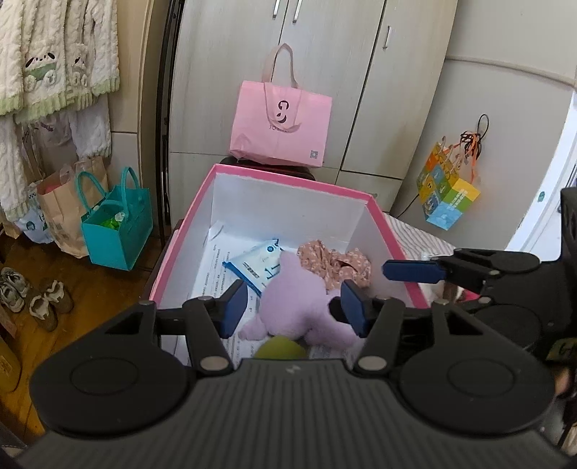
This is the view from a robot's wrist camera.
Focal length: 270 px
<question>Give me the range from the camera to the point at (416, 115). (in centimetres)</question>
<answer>approx. 101.1 centimetres</answer>
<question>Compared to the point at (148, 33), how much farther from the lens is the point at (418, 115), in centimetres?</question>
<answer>approx. 27.6 centimetres</answer>
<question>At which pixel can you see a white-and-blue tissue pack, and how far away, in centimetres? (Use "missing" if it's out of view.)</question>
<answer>(258, 263), 31.2 centimetres</answer>
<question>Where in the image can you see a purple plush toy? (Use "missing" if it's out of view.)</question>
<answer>(296, 307)</answer>
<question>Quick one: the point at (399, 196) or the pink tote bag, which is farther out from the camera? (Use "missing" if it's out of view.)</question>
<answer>the point at (399, 196)</answer>
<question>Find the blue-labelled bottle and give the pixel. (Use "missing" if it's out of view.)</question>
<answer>missing</answer>
